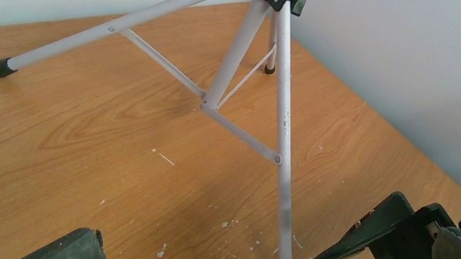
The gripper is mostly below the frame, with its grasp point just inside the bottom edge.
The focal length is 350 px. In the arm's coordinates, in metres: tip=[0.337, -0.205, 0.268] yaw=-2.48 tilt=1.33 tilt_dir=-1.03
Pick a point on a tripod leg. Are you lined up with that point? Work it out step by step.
Tripod leg: pixel (0, 68)
Where the gripper would land if lowered straight down: below the image
Offset right in the image ≈ -0.214 m
Offset up in the image ≈ 0.278 m
Image right, in the arm's axes = (cos(yaw), sin(yaw)) = (cos(-2.48), sin(-2.48)) = (-0.789, -0.614)
Image up, in the arm's axes = (-sin(yaw), cos(yaw)) = (0.614, -0.789)
Move = offset right × image right + offset up × image up = -0.214 × (-0.789, -0.614) + 0.278 × (0.614, -0.789) = (0.340, -0.088) m
Goal = tip + move = (0.337, -0.205) + (0.340, -0.088) = (0.677, -0.293) m
Distance to move = √(0.340² + (-0.088)²) = 0.351 m
Lined up (within 0.02 m)? 0.351 ≥ 0.02, so no
